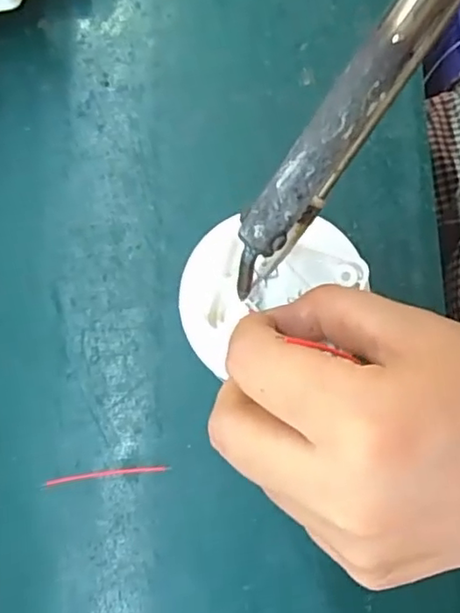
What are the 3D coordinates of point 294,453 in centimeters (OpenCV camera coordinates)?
(1.6, 3.6, 15.0)

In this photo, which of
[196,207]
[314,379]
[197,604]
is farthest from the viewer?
[196,207]

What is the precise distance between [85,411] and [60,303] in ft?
0.17

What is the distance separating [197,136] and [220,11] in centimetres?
6.8

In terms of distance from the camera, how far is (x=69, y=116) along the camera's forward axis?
1.022 ft

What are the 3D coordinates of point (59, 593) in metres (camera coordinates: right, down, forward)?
(-0.073, 0.124, 0.267)

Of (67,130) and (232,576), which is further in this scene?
(67,130)

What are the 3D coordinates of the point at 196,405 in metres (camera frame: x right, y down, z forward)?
(-0.015, 0.045, 0.277)

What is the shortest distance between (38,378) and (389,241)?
174 mm

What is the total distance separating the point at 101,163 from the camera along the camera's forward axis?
0.30 meters

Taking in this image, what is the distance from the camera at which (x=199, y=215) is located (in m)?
0.29

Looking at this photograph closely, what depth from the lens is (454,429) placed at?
138mm

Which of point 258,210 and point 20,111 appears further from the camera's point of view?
point 20,111

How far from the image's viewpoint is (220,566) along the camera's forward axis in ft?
0.85

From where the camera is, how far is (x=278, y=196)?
168 mm

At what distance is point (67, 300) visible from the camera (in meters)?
0.29

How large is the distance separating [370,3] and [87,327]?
0.21 metres

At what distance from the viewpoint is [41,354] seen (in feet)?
0.94

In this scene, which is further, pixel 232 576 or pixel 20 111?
pixel 20 111

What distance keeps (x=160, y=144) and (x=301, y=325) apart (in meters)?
0.15

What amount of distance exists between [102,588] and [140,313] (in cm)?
12.0

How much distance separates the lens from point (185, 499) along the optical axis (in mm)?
267

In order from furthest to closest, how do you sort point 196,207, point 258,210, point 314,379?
1. point 196,207
2. point 258,210
3. point 314,379
